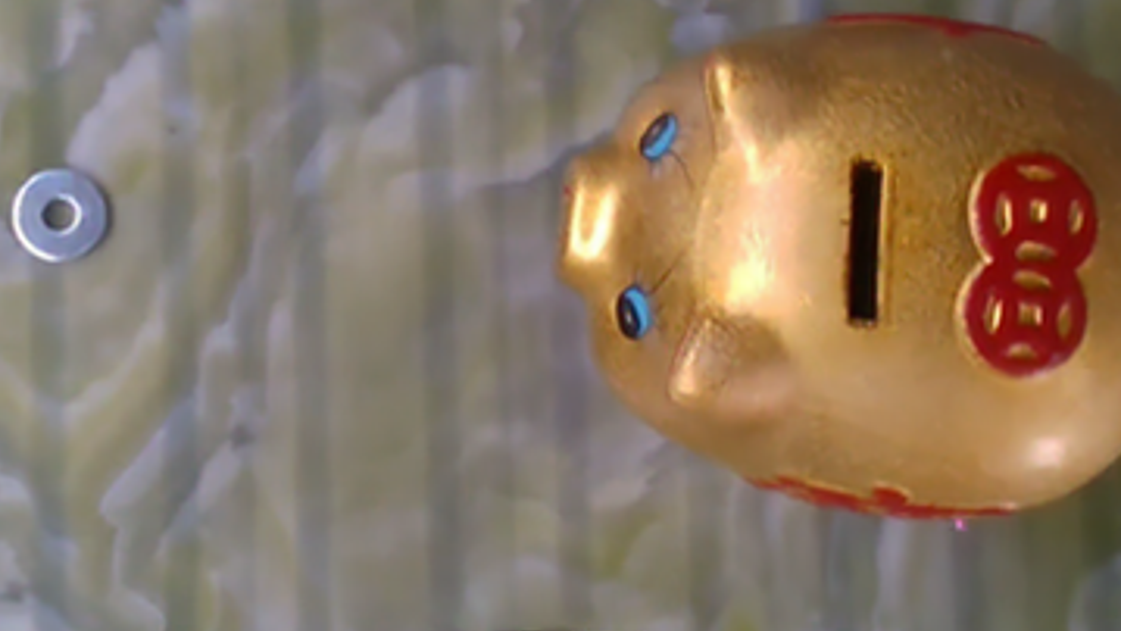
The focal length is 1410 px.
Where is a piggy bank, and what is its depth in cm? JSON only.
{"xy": [879, 267], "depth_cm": 31.6}
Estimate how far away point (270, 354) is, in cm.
43.5
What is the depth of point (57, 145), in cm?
43.8
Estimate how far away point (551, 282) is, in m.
0.437
